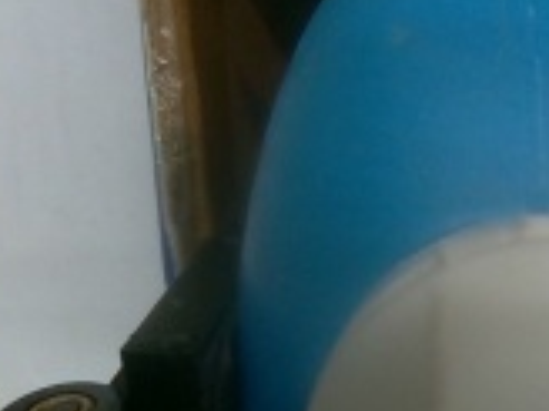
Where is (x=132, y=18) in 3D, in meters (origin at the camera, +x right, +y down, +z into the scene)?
(-0.050, -0.068, 0.278)

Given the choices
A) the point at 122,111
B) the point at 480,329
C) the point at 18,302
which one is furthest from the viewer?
the point at 18,302

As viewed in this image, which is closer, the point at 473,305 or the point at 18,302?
the point at 473,305

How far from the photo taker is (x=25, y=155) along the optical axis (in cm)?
29.3

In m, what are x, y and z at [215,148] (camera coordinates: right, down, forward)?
(-0.008, -0.008, 0.105)

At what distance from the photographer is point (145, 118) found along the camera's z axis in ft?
0.921

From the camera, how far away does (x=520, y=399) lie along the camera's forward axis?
0.167ft

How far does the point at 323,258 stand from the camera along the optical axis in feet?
0.229

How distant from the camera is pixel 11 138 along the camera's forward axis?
0.294 metres

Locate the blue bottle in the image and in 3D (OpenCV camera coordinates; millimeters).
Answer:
(500, 158), at (21, -4, 64)

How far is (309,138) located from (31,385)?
0.263 metres

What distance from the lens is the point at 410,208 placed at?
0.065 meters

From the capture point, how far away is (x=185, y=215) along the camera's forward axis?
9.8cm

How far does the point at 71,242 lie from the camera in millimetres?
293

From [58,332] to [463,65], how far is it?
260 millimetres

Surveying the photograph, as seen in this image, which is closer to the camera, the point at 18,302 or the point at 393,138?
the point at 393,138
